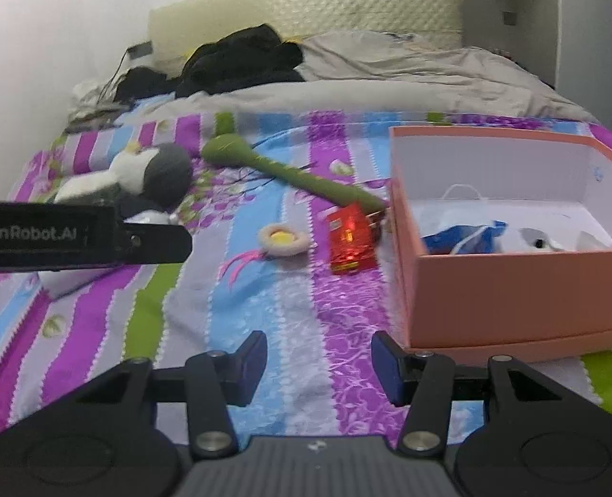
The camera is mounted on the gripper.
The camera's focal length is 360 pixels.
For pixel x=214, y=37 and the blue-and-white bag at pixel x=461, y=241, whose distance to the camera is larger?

Pixel x=214, y=37

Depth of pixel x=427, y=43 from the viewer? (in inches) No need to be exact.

47 in

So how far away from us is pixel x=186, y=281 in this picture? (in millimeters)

429 mm

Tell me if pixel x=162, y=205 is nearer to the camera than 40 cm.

No

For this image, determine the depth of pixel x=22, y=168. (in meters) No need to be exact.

1.24 m

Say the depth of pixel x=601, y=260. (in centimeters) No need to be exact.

19 cm

